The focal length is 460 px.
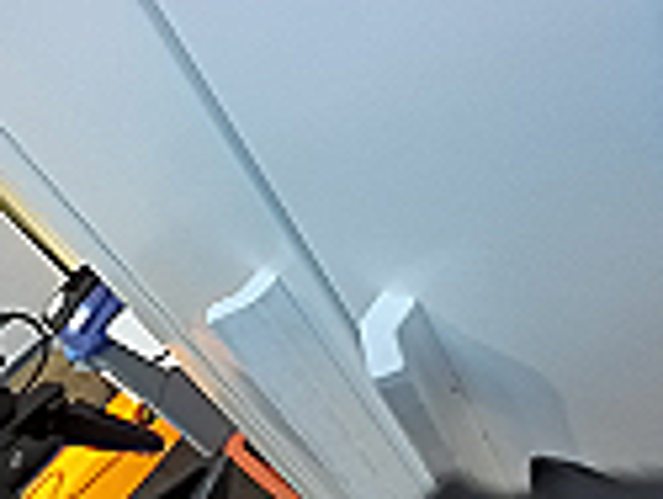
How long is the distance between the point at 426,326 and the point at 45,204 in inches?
12.96

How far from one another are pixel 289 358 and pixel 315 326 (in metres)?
0.019

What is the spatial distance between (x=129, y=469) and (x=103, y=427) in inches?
66.57

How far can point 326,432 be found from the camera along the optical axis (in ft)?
0.706

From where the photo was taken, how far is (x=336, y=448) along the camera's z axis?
0.221 meters

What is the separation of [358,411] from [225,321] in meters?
0.078

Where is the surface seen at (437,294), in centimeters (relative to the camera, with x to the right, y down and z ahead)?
(3.0, 1.3, 13.5)

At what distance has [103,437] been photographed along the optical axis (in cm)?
30.2

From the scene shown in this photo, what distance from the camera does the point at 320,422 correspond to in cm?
21.2

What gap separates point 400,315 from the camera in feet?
0.448

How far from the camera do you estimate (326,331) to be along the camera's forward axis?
188 mm

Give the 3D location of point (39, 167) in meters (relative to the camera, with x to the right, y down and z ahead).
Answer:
(-0.200, -0.056, 0.306)

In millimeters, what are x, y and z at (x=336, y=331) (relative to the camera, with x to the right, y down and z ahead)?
(2, 33, 185)

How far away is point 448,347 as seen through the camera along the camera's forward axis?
0.492ft

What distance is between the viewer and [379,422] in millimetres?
216

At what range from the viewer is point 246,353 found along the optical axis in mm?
189
